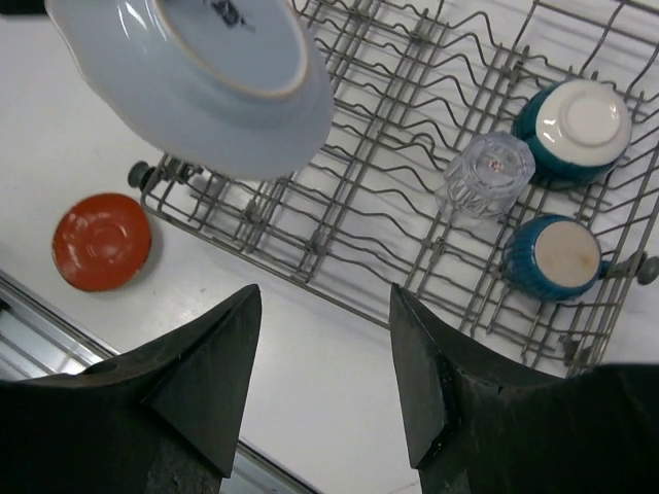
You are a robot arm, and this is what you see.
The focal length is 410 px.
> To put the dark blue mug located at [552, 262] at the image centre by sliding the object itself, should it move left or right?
Left.
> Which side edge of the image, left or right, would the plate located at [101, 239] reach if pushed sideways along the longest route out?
Right.
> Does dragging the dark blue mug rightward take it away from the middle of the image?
Yes.
